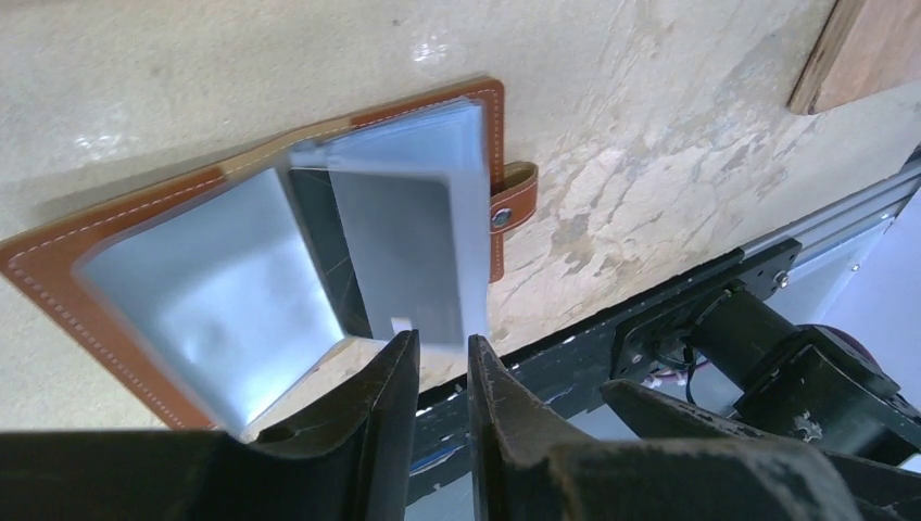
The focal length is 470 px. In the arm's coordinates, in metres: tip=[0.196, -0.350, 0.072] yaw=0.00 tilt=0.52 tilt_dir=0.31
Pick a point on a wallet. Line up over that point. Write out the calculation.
Wallet: pixel (320, 241)
Going straight down, the gripper lands at: (385, 254)
Offset right in the picture ≈ -0.022 m
Offset up in the picture ≈ 0.011 m
Picture right, in the arm's axes = (cos(yaw), sin(yaw)) = (cos(0.00), sin(0.00)) = (1.000, 0.000)
Picture up, in the arm's axes = (-sin(yaw), cos(yaw)) = (0.000, 1.000)
Move = offset right × picture right + offset up × picture up = -0.022 × (1.000, 0.000) + 0.011 × (0.000, 1.000) = (-0.022, 0.011) m
Goal = tip + move = (0.196, -0.350) + (-0.022, 0.011) = (0.174, -0.339) m
Length of the move = √((-0.022)² + 0.011²) = 0.025 m
Lined up already (within 0.02 m)? 0.025 ≥ 0.02, so no
